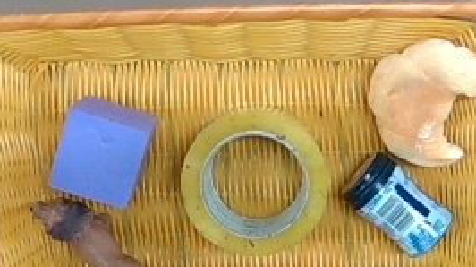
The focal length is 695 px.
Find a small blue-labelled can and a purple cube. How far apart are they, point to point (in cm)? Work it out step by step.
Small blue-labelled can: pixel (399, 201), depth ≈ 52.6 cm
Purple cube: pixel (101, 152), depth ≈ 50.0 cm
Gap across the image ≈ 22.2 cm
Depth gap = 52.6 - 50.0 = 2.6 cm
Total distance = √(gap across the image² + depth gap²) = √(22.2² + 2.6²) = 22.4 cm
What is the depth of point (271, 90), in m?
0.547
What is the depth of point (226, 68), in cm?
54.4
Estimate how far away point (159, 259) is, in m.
0.578
